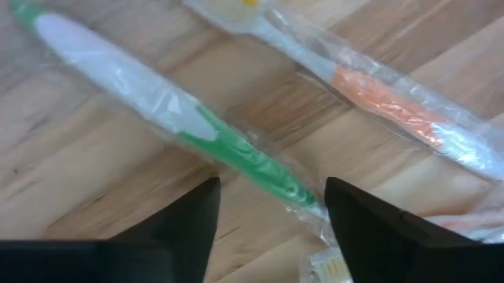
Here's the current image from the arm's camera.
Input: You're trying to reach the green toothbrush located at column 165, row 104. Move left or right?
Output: Left for the green toothbrush located at column 165, row 104.
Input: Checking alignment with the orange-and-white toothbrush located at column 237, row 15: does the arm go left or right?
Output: Going by the photo, left.
